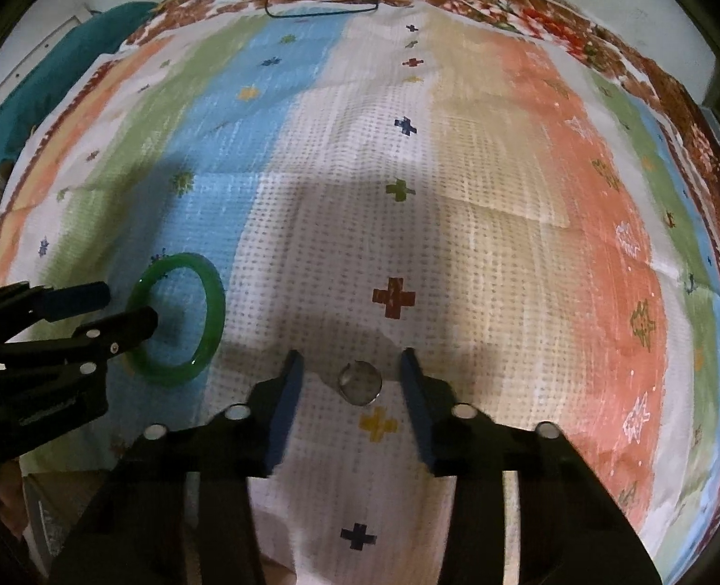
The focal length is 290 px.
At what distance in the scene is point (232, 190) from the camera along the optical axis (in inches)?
6.05

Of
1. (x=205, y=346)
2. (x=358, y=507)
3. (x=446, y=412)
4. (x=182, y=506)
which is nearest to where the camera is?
(x=182, y=506)

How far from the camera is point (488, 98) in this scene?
7.55 inches

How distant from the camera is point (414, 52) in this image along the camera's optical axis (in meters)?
0.21

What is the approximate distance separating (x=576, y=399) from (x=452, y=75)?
0.27m

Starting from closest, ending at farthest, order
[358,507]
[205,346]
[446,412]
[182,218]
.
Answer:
1. [446,412]
2. [358,507]
3. [205,346]
4. [182,218]

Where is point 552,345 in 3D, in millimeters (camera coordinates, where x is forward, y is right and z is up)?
(125, 101, -28)

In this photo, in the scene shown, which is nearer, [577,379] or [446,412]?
[446,412]

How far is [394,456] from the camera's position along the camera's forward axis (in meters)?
0.11

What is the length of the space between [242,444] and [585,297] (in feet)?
0.60

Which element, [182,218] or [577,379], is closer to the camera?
[577,379]

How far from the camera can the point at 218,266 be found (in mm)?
139

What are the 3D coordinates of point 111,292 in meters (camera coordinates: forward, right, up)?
(0.136, -0.163, -0.001)

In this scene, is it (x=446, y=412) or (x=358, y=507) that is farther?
(x=358, y=507)

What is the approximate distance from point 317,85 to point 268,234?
0.15m

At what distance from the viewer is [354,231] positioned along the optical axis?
14.3cm

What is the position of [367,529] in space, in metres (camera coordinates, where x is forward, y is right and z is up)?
(0.097, 0.004, -0.107)

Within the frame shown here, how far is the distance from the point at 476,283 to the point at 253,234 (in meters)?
0.12

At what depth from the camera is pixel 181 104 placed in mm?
194

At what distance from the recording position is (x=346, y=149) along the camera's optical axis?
0.16 meters

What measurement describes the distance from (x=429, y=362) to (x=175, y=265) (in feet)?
0.48

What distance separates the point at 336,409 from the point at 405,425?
31 mm

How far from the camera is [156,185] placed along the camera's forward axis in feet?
0.52
